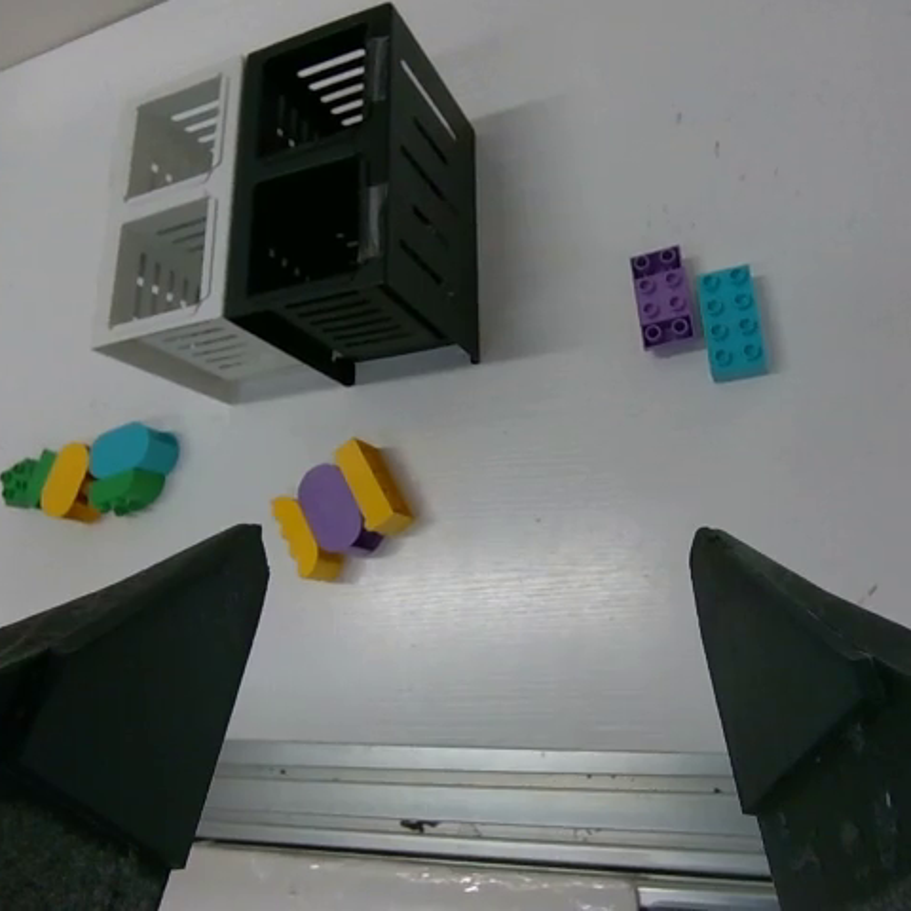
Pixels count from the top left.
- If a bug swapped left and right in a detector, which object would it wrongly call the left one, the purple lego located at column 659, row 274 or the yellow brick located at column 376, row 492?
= the purple lego
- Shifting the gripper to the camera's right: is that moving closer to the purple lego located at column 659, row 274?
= yes
